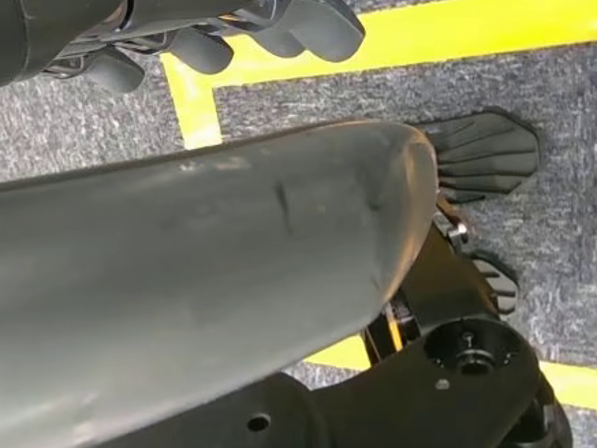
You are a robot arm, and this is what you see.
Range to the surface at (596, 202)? 690 mm.
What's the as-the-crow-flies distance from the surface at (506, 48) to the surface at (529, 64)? 28 mm.
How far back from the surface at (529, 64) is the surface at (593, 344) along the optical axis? 169 mm.
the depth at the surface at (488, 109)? 662 mm.
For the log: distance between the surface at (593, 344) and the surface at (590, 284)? 93 mm.
